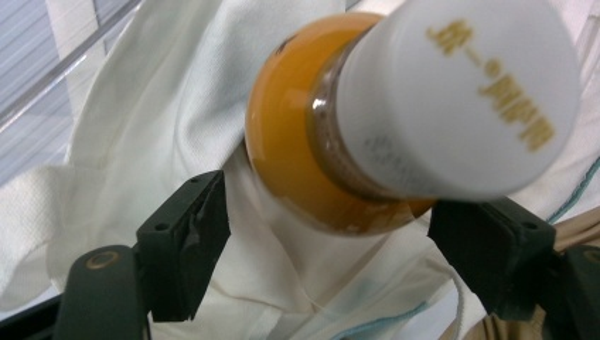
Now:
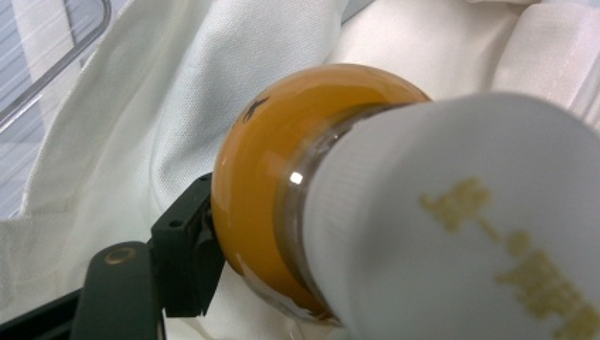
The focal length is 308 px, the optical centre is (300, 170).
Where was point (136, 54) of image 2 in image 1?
[164, 26]
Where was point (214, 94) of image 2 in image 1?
[233, 63]
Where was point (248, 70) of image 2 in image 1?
[263, 43]
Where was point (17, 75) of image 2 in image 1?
[46, 55]
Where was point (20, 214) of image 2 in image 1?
[65, 162]
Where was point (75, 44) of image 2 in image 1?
[100, 26]
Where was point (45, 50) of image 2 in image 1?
[73, 31]
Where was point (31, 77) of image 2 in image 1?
[59, 56]
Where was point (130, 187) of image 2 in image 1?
[152, 157]
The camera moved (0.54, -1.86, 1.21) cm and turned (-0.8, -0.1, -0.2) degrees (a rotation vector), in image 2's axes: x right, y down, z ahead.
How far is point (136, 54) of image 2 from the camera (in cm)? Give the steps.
Match in image 1: (164, 26)
Lens distortion: small
Corrected for the turn = (164, 26) rotated by (0.8, 0.1, 0.2) degrees = (164, 20)
Shift in y = 20 − 54 = -34 px
Pixels from centre = 20 − 170 = -150 px
Depth = (focal length × move down − pixels from centre × move ahead) / shift = (308 × (-1.86) − (-150) × 1.21) / (-34) = (-572.88 − (-181.5)) / (-34) = -391.38 / (-34) = 11.5 cm
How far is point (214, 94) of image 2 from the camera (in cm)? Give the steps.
Match in image 1: (233, 63)
Lens distortion: small
Corrected for the turn = (233, 63) rotated by (0.8, 0.1, 0.2) degrees = (234, 58)
Shift in y = 58 − 94 = -36 px
Pixels from centre = 58 − 170 = -112 px
Depth = (focal length × move down − pixels from centre × move ahead) / shift = (308 × (-1.86) − (-112) × 1.21) / (-36) = (-572.88 − (-135.52)) / (-36) = -437.36 / (-36) = 12.1 cm
